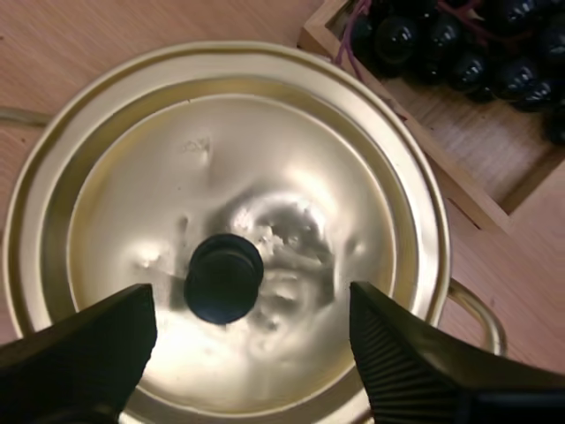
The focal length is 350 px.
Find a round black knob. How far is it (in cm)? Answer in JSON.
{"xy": [224, 277], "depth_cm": 10.6}
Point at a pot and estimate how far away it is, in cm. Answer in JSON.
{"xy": [253, 141], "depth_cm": 13.3}
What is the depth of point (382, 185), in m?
0.137
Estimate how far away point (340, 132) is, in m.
0.134
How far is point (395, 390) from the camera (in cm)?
7.7
